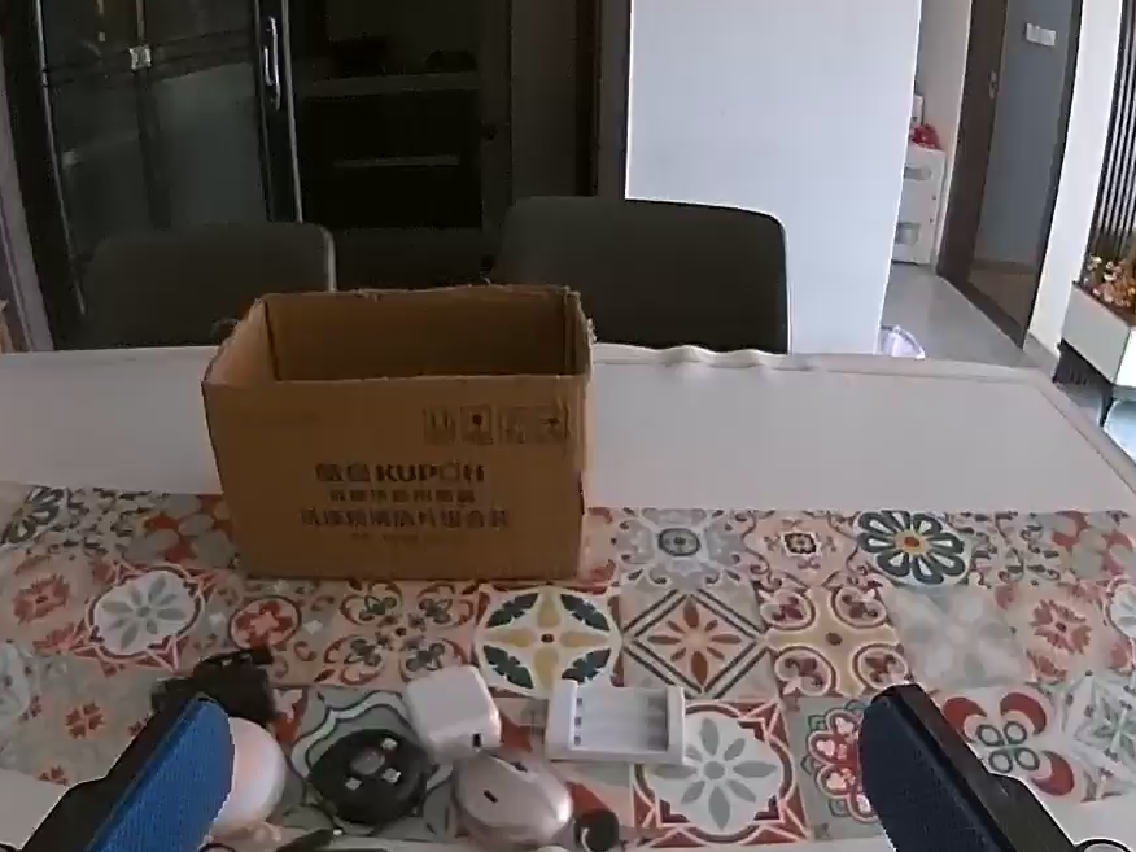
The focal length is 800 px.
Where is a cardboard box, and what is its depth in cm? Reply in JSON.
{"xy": [389, 435], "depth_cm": 45.6}
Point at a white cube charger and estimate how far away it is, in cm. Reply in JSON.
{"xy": [454, 715], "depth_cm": 39.4}
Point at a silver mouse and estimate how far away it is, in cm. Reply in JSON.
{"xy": [512, 798], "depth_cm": 35.0}
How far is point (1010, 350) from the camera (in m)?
2.764
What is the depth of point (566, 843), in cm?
35.9
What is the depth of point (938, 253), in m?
3.497
